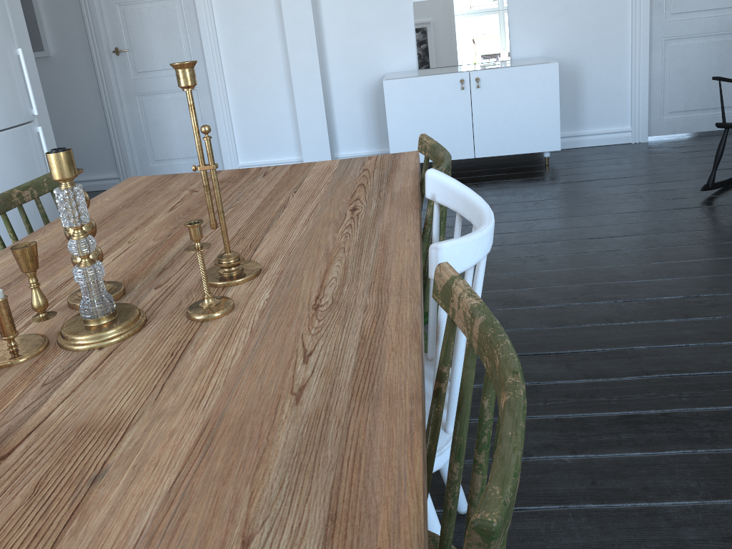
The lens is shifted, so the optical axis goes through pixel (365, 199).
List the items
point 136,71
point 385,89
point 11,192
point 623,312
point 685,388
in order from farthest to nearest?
point 136,71
point 385,89
point 623,312
point 685,388
point 11,192

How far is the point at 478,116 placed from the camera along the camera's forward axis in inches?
174

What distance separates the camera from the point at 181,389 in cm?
84

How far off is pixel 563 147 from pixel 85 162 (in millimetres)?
3958

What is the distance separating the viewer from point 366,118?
16.5 feet

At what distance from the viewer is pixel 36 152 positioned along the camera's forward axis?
3502 mm

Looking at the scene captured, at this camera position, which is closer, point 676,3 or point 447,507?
point 447,507

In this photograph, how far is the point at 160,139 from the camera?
17.3 ft

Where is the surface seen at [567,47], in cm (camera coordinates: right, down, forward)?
(153, -115, 477)

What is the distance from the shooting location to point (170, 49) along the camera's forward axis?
506 cm

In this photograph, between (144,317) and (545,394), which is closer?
(144,317)

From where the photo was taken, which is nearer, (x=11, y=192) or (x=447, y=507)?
(x=447, y=507)

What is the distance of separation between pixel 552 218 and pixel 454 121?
49.3 inches

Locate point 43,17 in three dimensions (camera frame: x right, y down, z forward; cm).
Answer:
(-257, -145, 502)

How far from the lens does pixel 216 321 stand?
103 centimetres

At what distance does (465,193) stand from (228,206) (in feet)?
2.46

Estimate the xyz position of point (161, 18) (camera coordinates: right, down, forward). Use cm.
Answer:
(-163, -144, 500)

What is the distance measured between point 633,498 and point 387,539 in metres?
1.20

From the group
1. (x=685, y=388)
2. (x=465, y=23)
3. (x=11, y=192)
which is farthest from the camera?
(x=465, y=23)

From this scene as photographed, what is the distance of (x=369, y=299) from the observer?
1.04 metres

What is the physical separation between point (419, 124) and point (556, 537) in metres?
3.32

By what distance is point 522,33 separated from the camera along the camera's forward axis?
15.7 ft

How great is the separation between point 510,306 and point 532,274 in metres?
0.33
